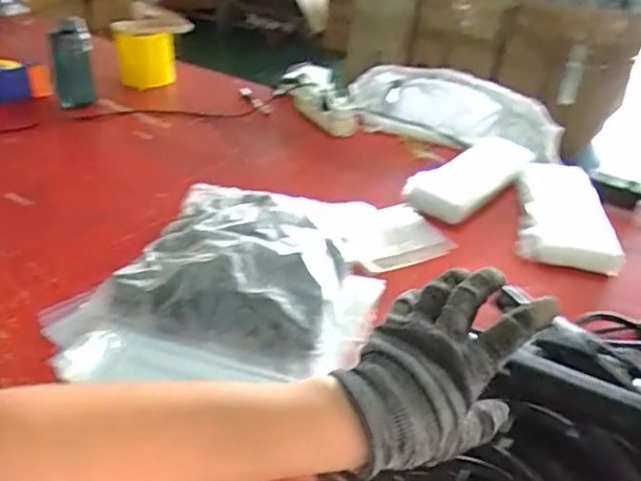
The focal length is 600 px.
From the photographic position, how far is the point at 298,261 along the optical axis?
2.394ft

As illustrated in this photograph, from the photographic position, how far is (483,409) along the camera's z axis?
371mm

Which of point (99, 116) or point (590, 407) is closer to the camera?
point (590, 407)

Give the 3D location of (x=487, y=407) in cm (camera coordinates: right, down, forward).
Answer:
(10.5, 10.5, 37.4)

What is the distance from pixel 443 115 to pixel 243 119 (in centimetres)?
54.5

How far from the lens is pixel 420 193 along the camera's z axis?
3.355 ft

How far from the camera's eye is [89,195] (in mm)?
983

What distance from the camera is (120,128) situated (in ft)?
4.03

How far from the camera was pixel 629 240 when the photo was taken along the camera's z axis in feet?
3.20

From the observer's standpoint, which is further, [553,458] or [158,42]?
[158,42]

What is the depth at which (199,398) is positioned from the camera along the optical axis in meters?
0.31

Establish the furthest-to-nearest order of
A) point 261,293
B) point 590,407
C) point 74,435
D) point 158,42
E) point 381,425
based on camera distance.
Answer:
point 158,42
point 261,293
point 590,407
point 381,425
point 74,435

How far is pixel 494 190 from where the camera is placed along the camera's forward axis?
3.436ft

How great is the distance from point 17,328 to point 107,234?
266 mm

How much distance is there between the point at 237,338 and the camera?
26.61 inches

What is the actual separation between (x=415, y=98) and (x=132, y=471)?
137.2 centimetres

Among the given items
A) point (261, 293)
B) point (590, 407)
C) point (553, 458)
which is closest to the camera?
point (590, 407)

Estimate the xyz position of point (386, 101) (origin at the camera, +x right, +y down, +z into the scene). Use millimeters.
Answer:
(153, -321, 1380)

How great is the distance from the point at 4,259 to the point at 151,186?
0.815ft

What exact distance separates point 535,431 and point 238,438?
0.935 feet

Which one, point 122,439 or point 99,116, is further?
point 99,116

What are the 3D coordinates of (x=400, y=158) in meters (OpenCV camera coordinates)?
(0.159, -0.163, 1.192)

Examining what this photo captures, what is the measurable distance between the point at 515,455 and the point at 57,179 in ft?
2.87
